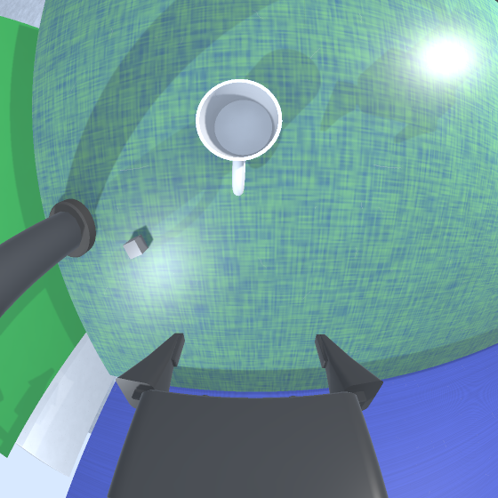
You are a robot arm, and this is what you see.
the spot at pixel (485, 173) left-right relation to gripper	right
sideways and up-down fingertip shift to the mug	left 1.4 cm, up 13.6 cm
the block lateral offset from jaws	left 15.1 cm
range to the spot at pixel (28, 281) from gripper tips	24.7 cm
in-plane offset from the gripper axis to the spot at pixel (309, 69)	right 6.8 cm, up 20.8 cm
